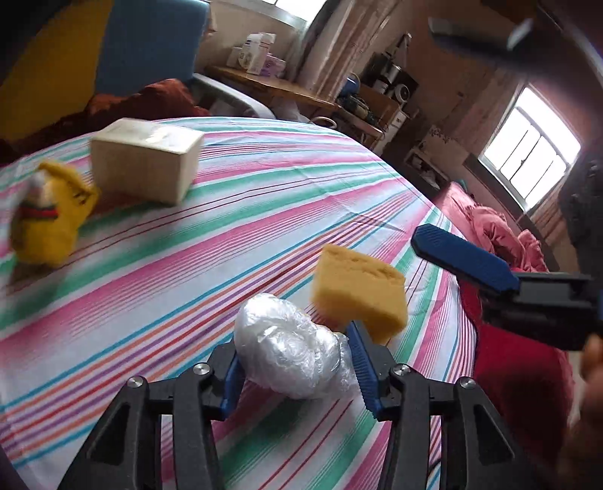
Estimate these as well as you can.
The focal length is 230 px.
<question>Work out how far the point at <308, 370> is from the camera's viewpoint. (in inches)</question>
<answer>3.5 in.</answer>
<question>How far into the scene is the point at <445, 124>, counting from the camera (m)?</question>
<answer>1.825 m.</answer>
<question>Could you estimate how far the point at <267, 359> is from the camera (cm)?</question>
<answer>8.6 cm.</answer>
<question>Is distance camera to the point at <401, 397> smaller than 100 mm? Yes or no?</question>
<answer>Yes.</answer>
